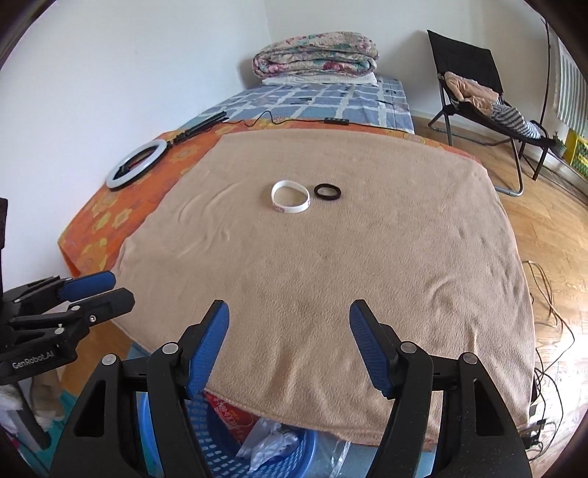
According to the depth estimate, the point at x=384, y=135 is 436 mm from the camera.
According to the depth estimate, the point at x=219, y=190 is 388 mm from the camera.
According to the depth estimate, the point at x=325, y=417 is 159 mm from the camera.
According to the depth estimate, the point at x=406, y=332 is 197 mm from the camera.
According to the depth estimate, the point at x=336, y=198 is 329 mm from the camera.
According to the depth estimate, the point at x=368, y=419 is 152 mm from the camera.
